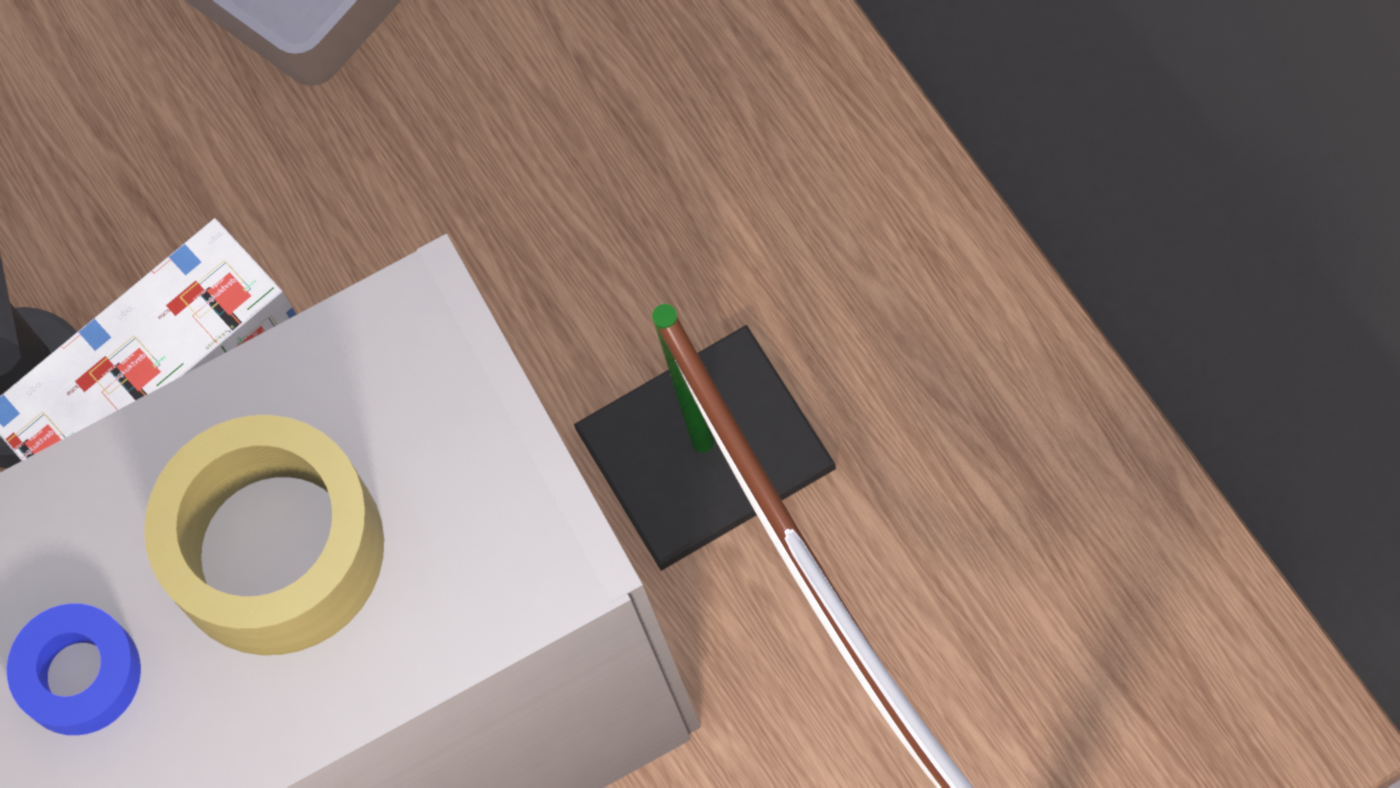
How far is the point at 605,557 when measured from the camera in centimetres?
150.2

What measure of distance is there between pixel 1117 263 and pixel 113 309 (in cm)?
104.2

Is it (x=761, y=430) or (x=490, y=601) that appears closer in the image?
(x=490, y=601)

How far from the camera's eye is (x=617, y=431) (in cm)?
180.9

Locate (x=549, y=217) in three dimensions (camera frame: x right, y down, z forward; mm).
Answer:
(-92, -107, 1878)

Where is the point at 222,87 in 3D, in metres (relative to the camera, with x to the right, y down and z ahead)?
(-0.299, -0.192, 1.932)

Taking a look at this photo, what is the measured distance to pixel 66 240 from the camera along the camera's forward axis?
75.04 inches

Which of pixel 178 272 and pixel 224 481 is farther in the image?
pixel 178 272

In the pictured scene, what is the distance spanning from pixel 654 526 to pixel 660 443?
0.05 m

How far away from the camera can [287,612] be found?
1.46 meters

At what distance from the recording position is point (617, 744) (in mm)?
1692

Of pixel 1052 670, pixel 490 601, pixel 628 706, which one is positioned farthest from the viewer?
pixel 1052 670

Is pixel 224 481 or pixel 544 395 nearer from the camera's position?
pixel 224 481

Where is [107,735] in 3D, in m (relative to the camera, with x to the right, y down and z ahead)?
(-0.287, 0.166, 1.497)

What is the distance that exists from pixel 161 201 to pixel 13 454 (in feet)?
0.62

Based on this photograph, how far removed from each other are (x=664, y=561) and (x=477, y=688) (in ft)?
0.99

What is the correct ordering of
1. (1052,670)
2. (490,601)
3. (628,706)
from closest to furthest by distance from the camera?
(490,601)
(628,706)
(1052,670)

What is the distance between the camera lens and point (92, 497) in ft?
5.06

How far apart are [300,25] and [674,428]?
369mm

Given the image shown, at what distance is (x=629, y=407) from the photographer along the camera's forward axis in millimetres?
1814

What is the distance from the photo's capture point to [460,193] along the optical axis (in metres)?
1.89

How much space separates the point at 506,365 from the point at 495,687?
0.530 ft

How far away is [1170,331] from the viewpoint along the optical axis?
244.0 cm
